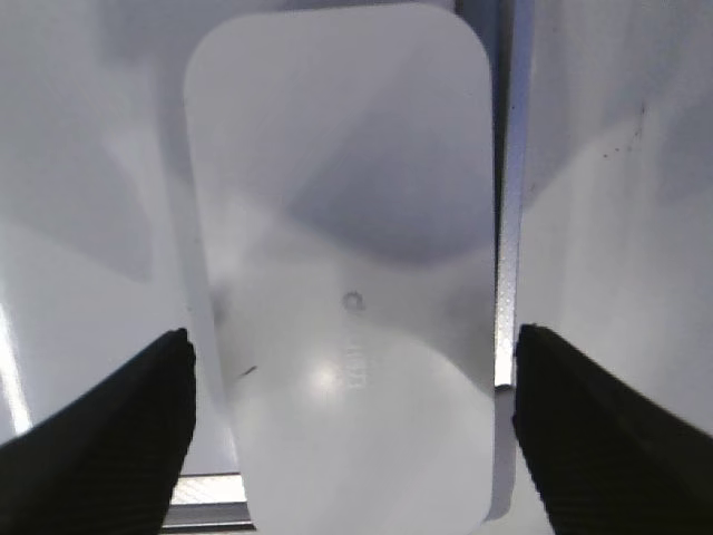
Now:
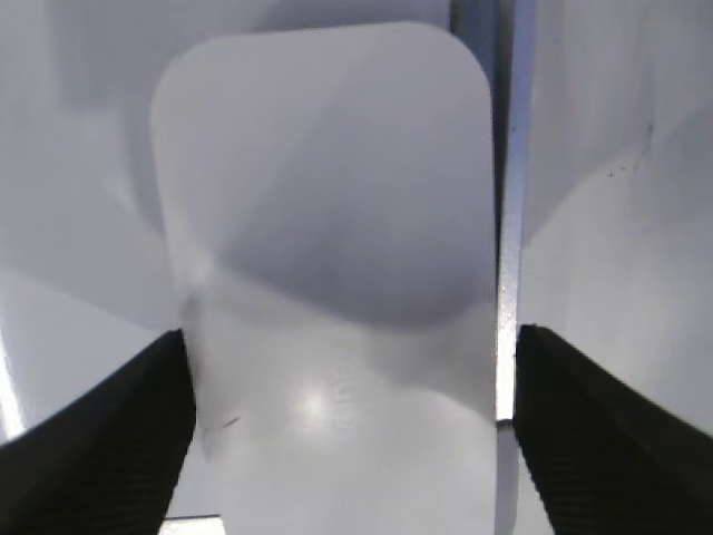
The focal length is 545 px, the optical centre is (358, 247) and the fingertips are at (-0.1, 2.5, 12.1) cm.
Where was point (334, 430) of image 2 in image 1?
[345, 388]
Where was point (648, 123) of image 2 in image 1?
[641, 106]
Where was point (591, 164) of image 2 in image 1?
[586, 143]
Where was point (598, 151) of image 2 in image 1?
[594, 130]
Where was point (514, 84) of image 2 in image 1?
[513, 64]
